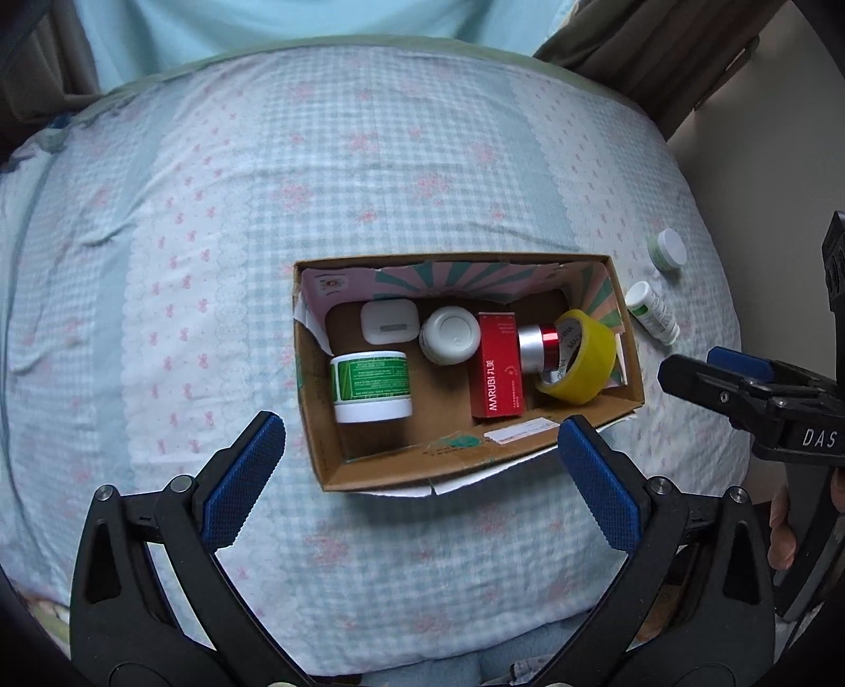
Would a 34 millimetres slot accommodate the white round bottle widthwise?
a. No
b. Yes
a. No
What is the longest dimension of the green label?
a. 102 millimetres
b. 64 millimetres
b. 64 millimetres
Using depth, how far is the yellow tape roll at (579,357) from the cardboard box at (370,465)?
a. 361 millimetres
b. 210 millimetres
b. 210 millimetres
For my lab report, what is the width of the green label?
a. 46 millimetres
b. 31 millimetres
b. 31 millimetres
For the red carton marked MARUBI and the cardboard box, which is farther from the camera?
a. the cardboard box
b. the red carton marked MARUBI
b. the red carton marked MARUBI
How far away does the yellow tape roll sit from the point where this was shot?
a. 278 millimetres
b. 187 millimetres
a. 278 millimetres
For my lab report, what is the width of the small white case?
a. 107 millimetres
b. 58 millimetres
b. 58 millimetres
distance camera the small white case
a. 518 millimetres
b. 194 millimetres
c. 317 millimetres
c. 317 millimetres
